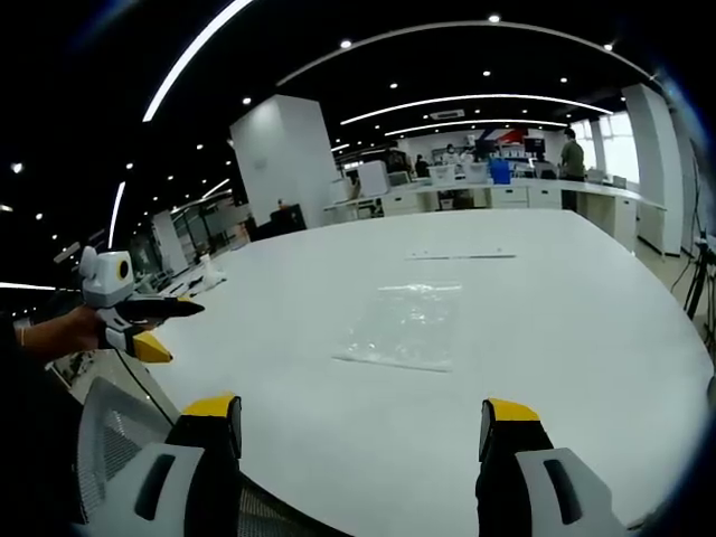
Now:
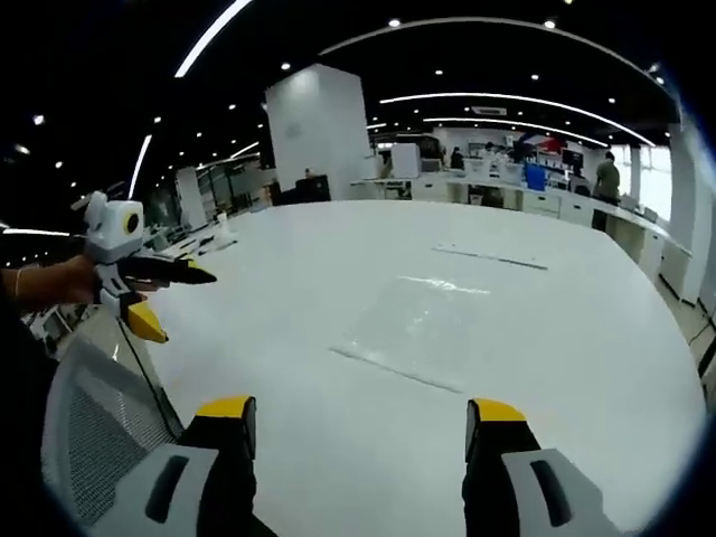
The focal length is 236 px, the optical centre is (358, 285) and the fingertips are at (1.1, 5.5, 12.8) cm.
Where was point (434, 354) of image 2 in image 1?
[423, 346]
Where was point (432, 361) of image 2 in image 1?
[423, 353]
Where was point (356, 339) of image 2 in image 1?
[352, 345]
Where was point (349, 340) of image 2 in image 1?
[345, 347]
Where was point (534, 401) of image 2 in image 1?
[527, 380]
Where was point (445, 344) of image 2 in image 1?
[432, 337]
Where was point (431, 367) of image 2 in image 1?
[423, 359]
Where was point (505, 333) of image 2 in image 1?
[485, 319]
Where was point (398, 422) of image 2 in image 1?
[403, 406]
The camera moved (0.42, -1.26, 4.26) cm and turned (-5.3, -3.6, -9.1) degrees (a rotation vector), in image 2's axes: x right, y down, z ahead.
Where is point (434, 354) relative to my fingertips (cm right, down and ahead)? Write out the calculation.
Same point in image 1: (423, 346)
Lens distortion: small
Corrected for the turn = (423, 346) rotated by (5.3, 3.6, 9.1) degrees = (429, 335)
Parallax in y = 335 − 354 = -19 px
Pixels from centre = 335 − 285 = 50 px
Depth = (focal length × move down − pixels from centre × move ahead) ÷ parallax = (236 × (-1.26) − 50 × 4.26) ÷ (-19) = (-297.36 − 213) ÷ (-19) = -510.36 ÷ (-19) = 26.9 cm
Right of the camera ≈ 9.2 cm
Down from the camera ≈ 8.4 cm
Offset = (right, down, depth) − fingertips = (9.2, 8.4, 26.9) − (1.1, 5.5, 12.8) = (8.1, 2.9, 14.1) cm
Between the fingers? no
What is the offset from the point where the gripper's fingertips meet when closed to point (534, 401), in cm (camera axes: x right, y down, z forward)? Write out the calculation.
Same point in image 1: (527, 380)
Lens distortion: too large to triangulate
Depth by eye ≈ 17.6 cm
Right of the camera ≈ 18.6 cm
Down from the camera ≈ 12.3 cm
Offset = (right, down, depth) − fingertips = (18.6, 12.3, 17.6) − (1.1, 5.5, 12.8) = (17.5, 6.8, 4.8) cm
Between the fingers? no
